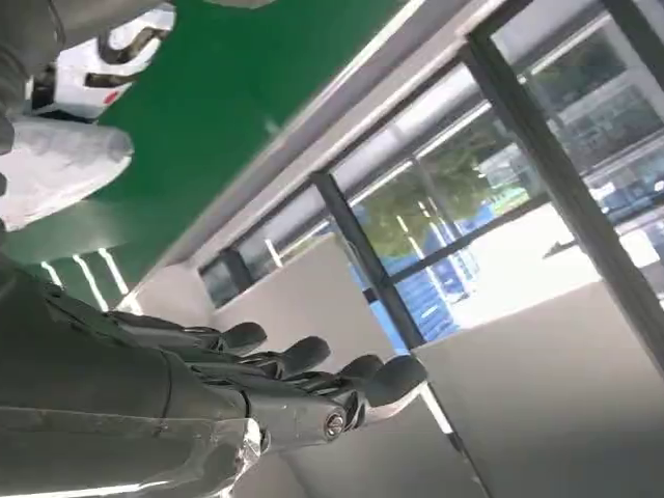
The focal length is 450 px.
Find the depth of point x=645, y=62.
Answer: 223.3 centimeters
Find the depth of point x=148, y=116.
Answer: 68.2 centimeters
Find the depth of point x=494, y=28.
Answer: 247.2 centimeters
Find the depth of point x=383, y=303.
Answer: 327.9 centimeters
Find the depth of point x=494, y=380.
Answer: 286.9 centimeters
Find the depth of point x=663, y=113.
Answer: 226.4 centimeters
